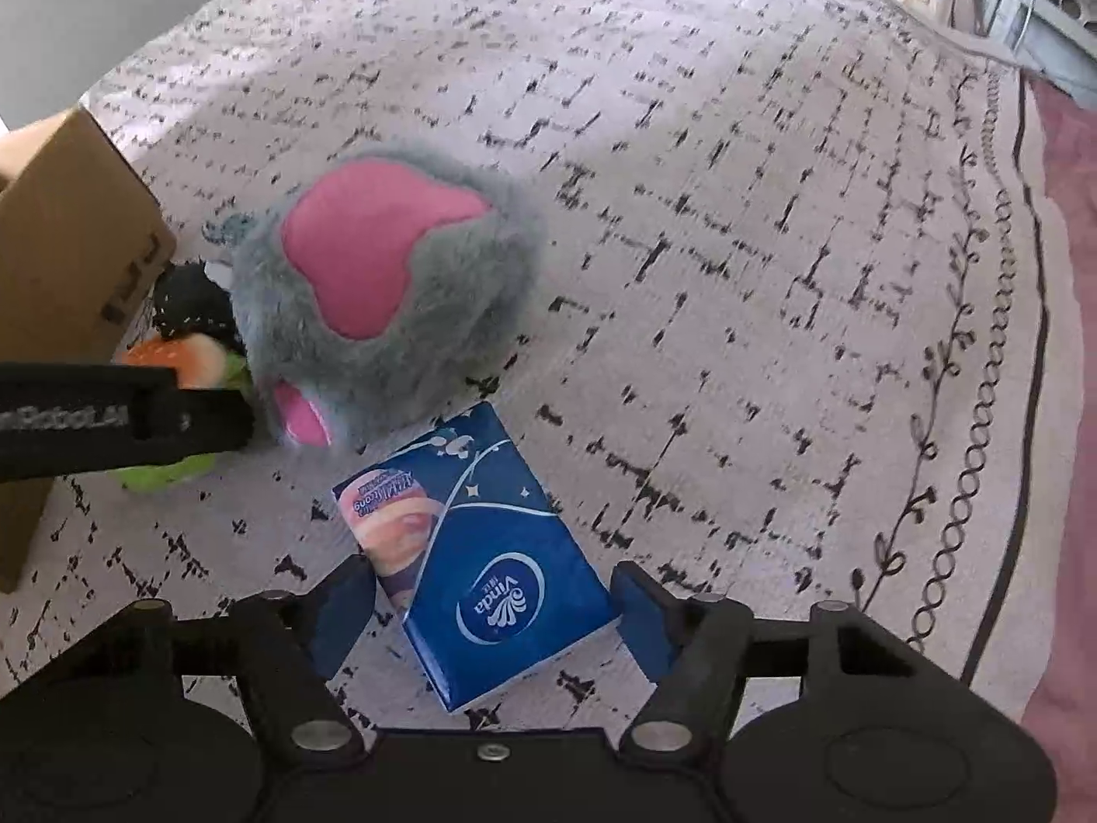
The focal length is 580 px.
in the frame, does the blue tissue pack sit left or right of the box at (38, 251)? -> right
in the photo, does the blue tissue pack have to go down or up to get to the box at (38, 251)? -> up
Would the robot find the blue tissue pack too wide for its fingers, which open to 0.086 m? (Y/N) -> N
